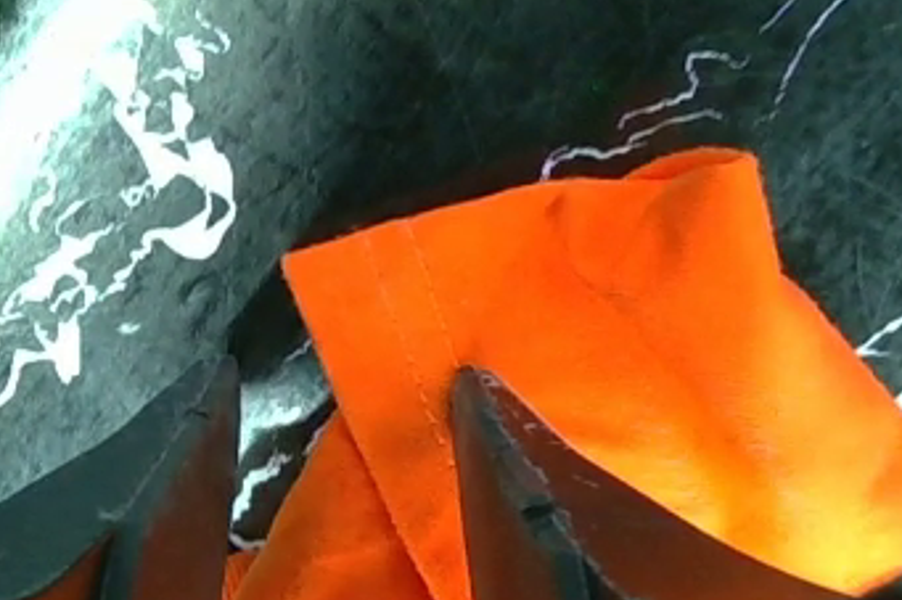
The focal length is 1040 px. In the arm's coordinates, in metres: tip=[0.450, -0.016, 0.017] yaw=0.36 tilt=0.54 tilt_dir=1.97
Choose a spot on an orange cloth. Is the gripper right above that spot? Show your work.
Orange cloth: pixel (633, 307)
Going straight down, the gripper lands at: (345, 391)
Gap right in the picture ≈ 0.039 m
Gap up in the picture ≈ 0.015 m
Picture right, in the arm's axes = (cos(yaw), sin(yaw)) = (cos(0.36), sin(0.36)) = (0.936, 0.352)
Picture up, in the arm's axes = (-sin(yaw), cos(yaw)) = (-0.352, 0.936)
Move = gap right · picture right + gap up · picture up = 0.039 · (0.936, 0.352) + 0.015 · (-0.352, 0.936) = (0.031, 0.028) m
Target = tip + move = (0.450, -0.016) + (0.031, 0.028) = (0.481, 0.012) m
Distance to move = √(0.031² + 0.028²) = 0.042 m
Lined up (within 0.02 m)? 0.042 ≥ 0.02, so no
